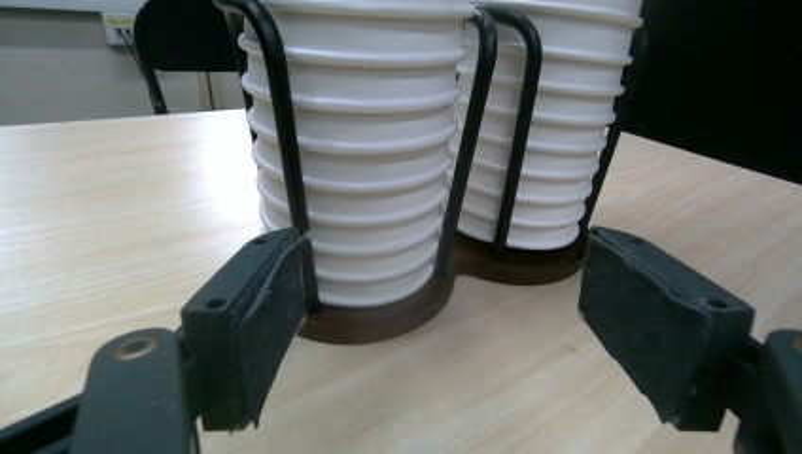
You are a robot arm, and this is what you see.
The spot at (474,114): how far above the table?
92mm
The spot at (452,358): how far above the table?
0mm
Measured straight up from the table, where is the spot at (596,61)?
114mm
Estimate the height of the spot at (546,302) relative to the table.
0mm
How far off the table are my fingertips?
71mm
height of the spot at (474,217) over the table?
29mm
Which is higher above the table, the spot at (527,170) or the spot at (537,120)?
the spot at (537,120)
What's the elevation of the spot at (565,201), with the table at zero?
46mm
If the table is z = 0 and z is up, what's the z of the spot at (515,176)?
60mm
